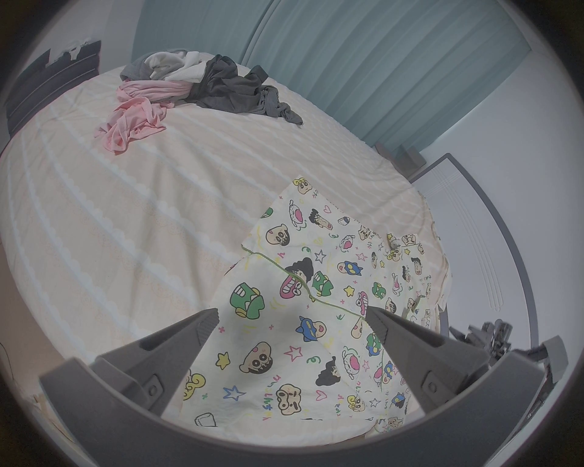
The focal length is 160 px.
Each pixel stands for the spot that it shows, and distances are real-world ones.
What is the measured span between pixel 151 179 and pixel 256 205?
0.19 metres

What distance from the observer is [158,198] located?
195mm

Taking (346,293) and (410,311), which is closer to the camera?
(346,293)

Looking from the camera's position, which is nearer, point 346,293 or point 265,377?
point 265,377

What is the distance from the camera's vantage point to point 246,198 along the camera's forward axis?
277mm

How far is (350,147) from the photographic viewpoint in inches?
29.67

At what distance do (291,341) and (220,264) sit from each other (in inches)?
5.84

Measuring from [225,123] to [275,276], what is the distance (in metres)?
0.41

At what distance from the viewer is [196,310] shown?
0.537 ft

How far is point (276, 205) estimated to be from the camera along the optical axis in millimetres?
298

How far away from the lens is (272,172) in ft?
1.13

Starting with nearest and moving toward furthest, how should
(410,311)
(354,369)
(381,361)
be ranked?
(354,369), (381,361), (410,311)

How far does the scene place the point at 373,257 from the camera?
0.37 meters

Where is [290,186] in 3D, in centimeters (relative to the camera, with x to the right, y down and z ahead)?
(-0.2, -10.5, 34.2)

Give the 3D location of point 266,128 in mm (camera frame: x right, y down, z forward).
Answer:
(-77, -326, 430)

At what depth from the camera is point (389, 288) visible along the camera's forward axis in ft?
1.17

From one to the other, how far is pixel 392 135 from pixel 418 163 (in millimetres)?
372

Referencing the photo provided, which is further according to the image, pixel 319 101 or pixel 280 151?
pixel 319 101

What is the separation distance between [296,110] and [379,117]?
35.50 inches

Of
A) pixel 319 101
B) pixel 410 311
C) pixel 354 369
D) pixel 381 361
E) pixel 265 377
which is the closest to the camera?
pixel 265 377

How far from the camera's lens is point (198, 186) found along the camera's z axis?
23.7cm

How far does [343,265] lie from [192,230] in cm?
28.0

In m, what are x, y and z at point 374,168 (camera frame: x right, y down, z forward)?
(0.439, -0.343, 0.736)
